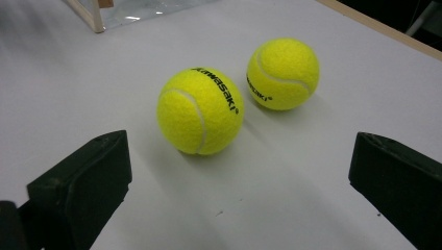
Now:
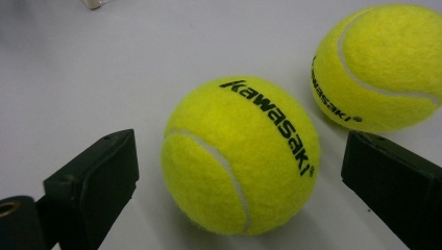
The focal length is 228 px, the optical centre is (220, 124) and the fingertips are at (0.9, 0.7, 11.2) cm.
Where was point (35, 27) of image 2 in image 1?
[54, 43]
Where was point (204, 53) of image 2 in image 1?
[179, 64]
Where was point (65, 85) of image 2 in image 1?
[78, 82]
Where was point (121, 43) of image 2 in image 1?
[120, 56]
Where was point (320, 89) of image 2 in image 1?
[250, 82]
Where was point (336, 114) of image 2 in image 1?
[260, 97]
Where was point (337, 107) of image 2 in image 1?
[259, 92]
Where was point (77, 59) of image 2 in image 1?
[87, 65]
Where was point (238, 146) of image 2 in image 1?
[199, 92]
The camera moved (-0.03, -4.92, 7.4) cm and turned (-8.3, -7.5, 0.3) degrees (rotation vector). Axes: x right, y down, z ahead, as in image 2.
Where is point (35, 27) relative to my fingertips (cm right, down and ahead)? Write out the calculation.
Match in image 1: (54, 43)
Lens distortion: small
Without the rotation = (54, 43) rotated by (8.3, 7.5, -0.3) degrees = (87, 13)
Parallax in x = 87 - 35 = 52 px
Pixels from centre = 87 - 220 = -133 px
Depth = (focal length · move right - pixels from centre · move ahead) / parallax = (228 · (-0.03) - (-133) · 7.4) / 52 = (-6.84 - (-984.2)) / 52 = 977.36 / 52 = 18.8 cm
Right of the camera ≈ -15.4 cm
Down from the camera ≈ -8.1 cm
From the fingertips = (right, down, depth) - fingertips = (-15.4, -8.1, 18.8) - (0.9, 0.7, 11.2) = (-16.3, -8.8, 7.6) cm
Between the fingers? no
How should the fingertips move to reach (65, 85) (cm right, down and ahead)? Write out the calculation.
Match in image 1: (78, 82)
Lens distortion: small
Without the rotation = (78, 82) rotated by (8.3, 7.5, -0.3) degrees = (112, 52)
Parallax in x = 112 - 65 = 47 px
Pixels from centre = 112 - 220 = -108 px
Depth = (focal length · move right - pixels from centre · move ahead) / parallax = (228 · (-0.03) - (-108) · 7.4) / 47 = (-6.84 - (-799.2)) / 47 = 792.36 / 47 = 16.9 cm
Right of the camera ≈ -11.7 cm
Down from the camera ≈ -2.9 cm
From the fingertips = (right, down, depth) - fingertips = (-11.7, -2.9, 16.9) - (0.9, 0.7, 11.2) = (-12.6, -3.6, 5.7) cm
Between the fingers? no
